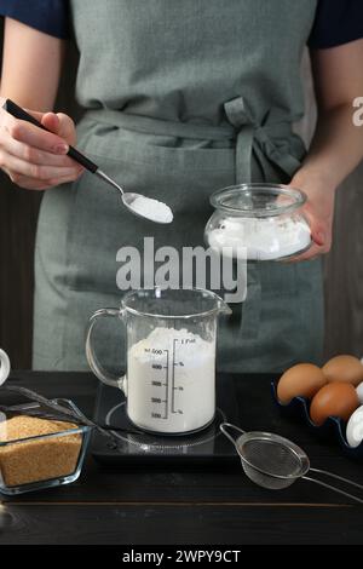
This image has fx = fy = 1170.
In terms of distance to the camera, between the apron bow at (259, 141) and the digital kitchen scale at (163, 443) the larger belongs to the apron bow.
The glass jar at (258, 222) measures 0.1 m across.
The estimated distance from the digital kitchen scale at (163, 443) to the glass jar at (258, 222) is 0.3 m.
